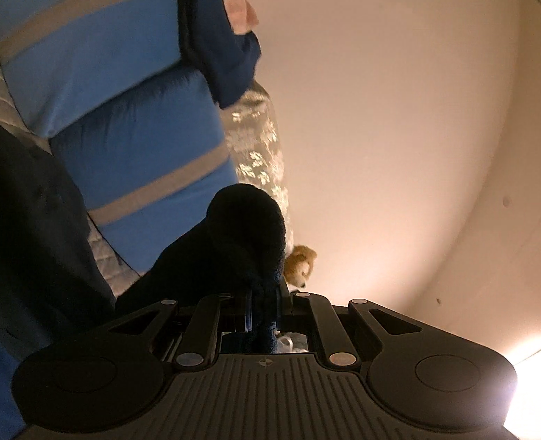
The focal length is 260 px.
Prompt: What's the z-distance of pixel (363, 277) from the camera?
Response: 150 centimeters

Prompt: Which is at a greater distance from the camera, pixel (448, 151) or pixel (388, 250)?
Response: pixel (388, 250)

Prompt: Which one is more distant from the lens: pixel (143, 176) or pixel (345, 152)?
Response: pixel (345, 152)

Prompt: Tell me how far it is between pixel (363, 277) and pixel (313, 213).
Response: 69 centimeters

Prompt: How far is pixel (313, 213) from me, looking through this camera?
Response: 108 centimeters

Prompt: How far away from the viewer does pixel (323, 13) sit?
Response: 58 centimeters

